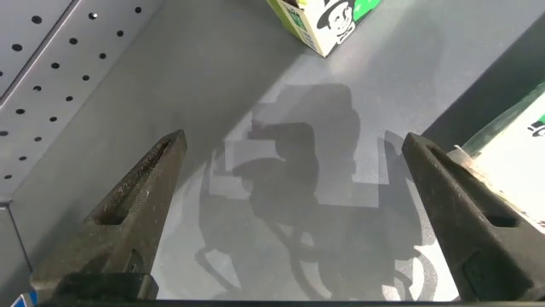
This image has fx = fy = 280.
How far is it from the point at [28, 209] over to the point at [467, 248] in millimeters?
337
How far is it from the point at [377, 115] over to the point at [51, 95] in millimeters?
258
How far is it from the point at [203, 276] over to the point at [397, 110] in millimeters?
154
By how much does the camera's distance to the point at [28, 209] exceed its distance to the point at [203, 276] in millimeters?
80
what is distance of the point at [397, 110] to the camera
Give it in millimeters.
150
